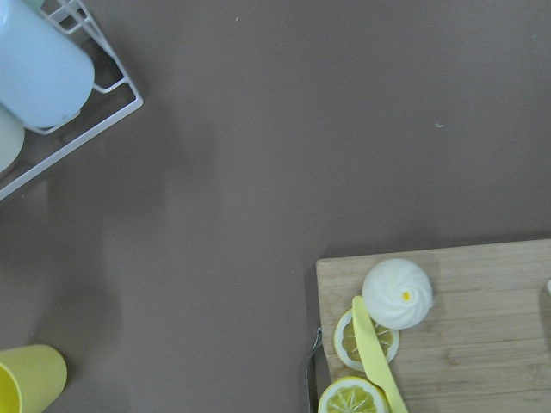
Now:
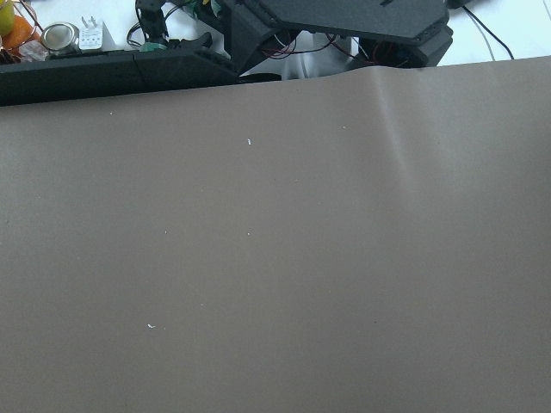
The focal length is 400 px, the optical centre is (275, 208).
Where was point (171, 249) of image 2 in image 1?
[450, 54]
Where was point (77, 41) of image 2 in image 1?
out of view
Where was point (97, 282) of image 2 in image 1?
[378, 85]
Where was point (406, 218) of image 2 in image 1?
out of view
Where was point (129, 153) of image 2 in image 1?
out of view
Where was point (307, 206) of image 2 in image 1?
out of view
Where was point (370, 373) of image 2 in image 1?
out of view
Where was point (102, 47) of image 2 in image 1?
out of view
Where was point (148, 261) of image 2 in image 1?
[427, 65]
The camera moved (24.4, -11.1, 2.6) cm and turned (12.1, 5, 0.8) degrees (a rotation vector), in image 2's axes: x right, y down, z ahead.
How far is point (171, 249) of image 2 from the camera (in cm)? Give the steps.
Same point in image 1: (450, 54)
Lens distortion: small
With the camera's turn undone = (450, 54) rotated by (-12.1, -5, -0.8) degrees = (400, 146)
Shift in x = 400 − 171 = 229 px
Pixels from centre = 400 − 275 = 125 px
Depth = (focal length × move right − pixels from centre × move ahead) / shift = (400 × 24.4 − 125 × 2.6) / 229 = (9760 − 325) / 229 = 9435 / 229 = 41.2 cm
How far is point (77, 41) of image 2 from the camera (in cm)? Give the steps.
Same point in image 1: out of view, so can't triangulate
Depth by eye ≈ 54.7 cm
